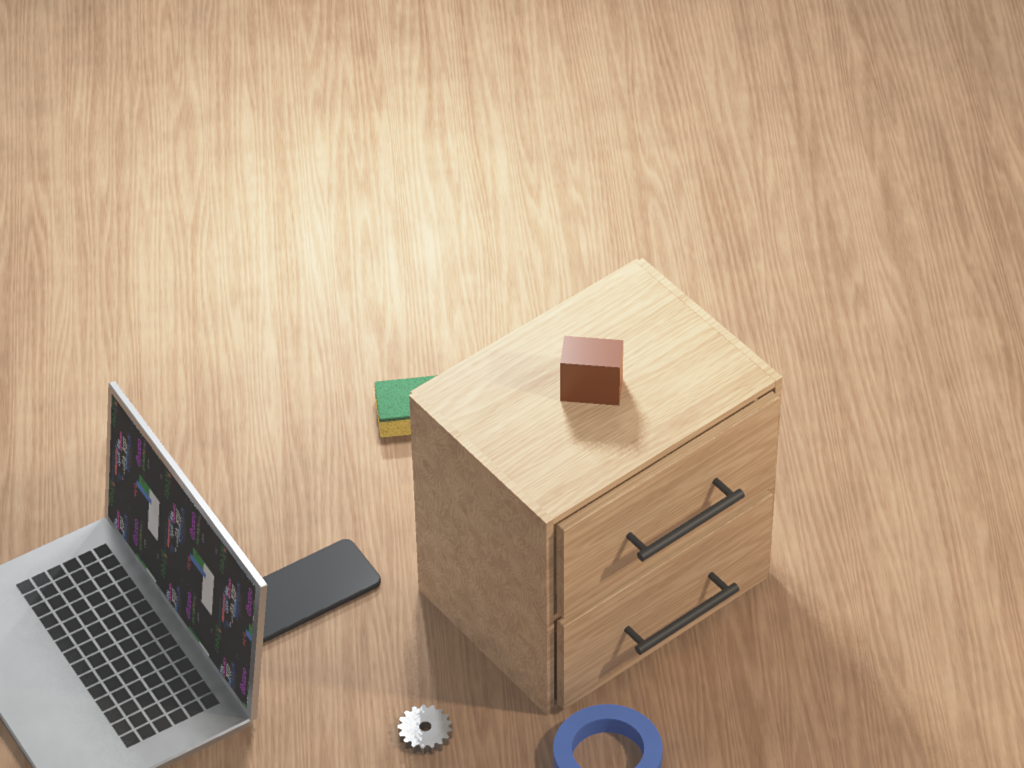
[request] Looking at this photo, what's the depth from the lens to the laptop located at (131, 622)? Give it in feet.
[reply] 12.3
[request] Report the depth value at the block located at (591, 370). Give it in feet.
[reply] 11.6
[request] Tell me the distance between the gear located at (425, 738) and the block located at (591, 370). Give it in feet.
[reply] 1.4
